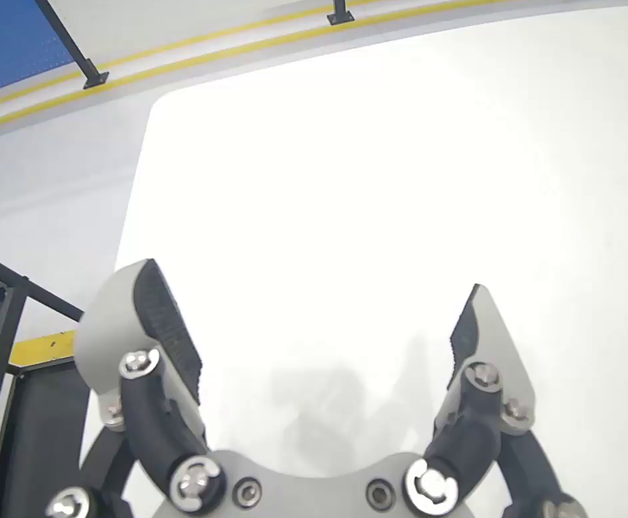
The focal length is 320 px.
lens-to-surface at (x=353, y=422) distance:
6.7 in
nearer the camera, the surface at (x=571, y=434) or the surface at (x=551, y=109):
The surface at (x=571, y=434)
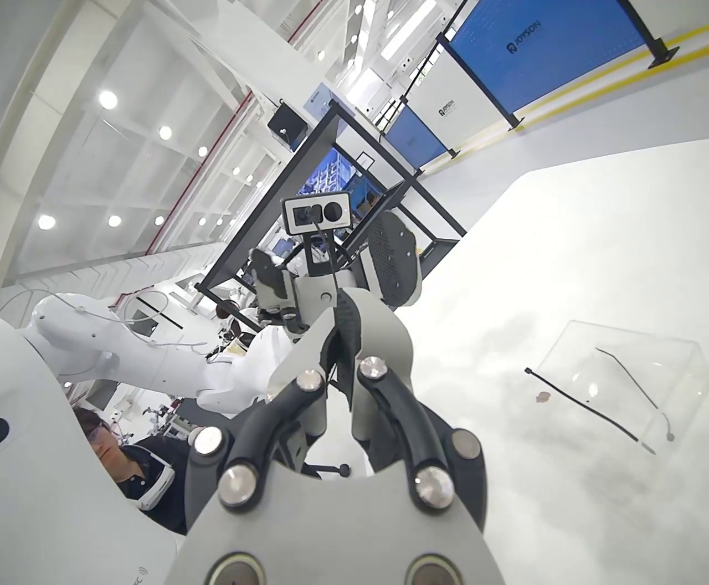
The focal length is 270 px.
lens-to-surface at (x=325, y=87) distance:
111.5 in
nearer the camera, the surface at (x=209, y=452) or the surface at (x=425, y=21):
The surface at (x=209, y=452)
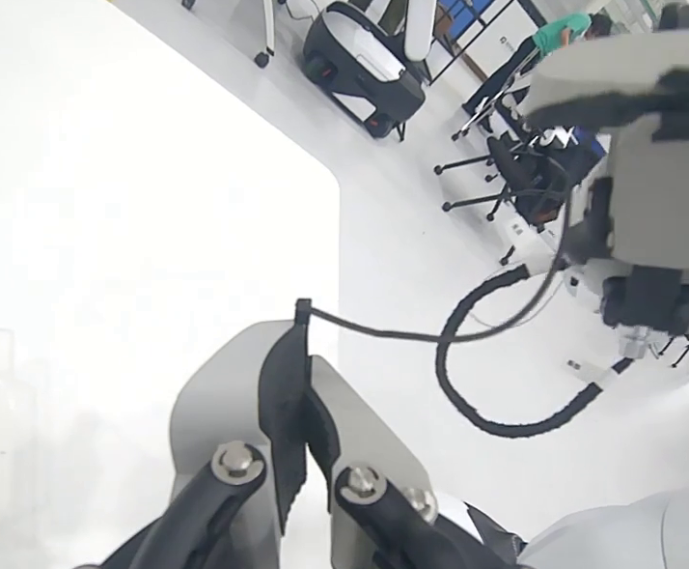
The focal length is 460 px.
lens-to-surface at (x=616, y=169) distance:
3.7 in
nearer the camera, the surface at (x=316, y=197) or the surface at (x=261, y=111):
The surface at (x=316, y=197)
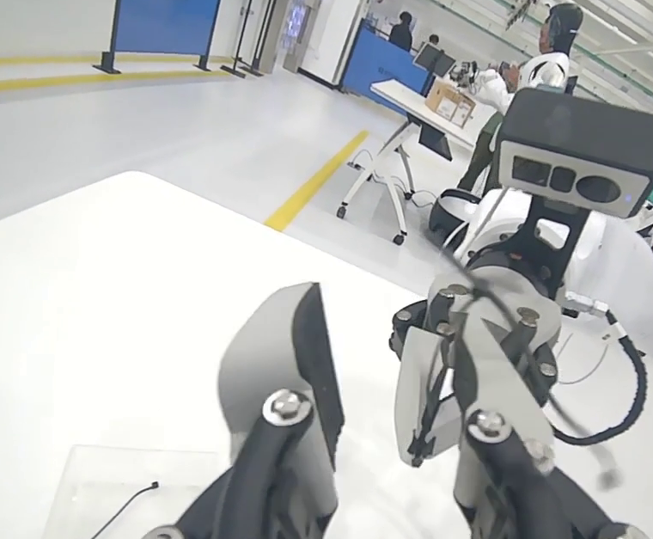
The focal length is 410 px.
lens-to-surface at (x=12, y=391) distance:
13.5 in
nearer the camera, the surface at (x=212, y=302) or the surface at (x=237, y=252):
The surface at (x=212, y=302)
